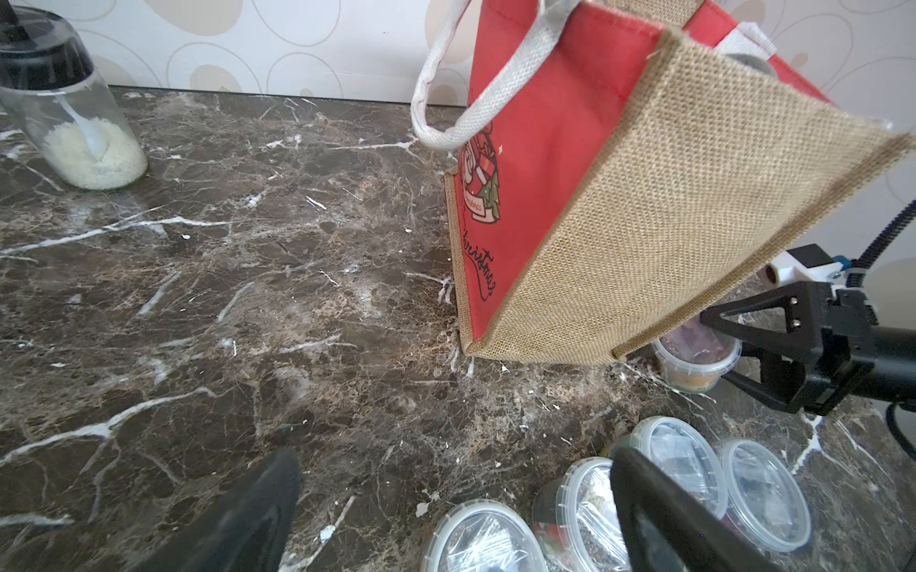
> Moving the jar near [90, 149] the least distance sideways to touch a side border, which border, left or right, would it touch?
Left.
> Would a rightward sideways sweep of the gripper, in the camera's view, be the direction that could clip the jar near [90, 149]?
No.
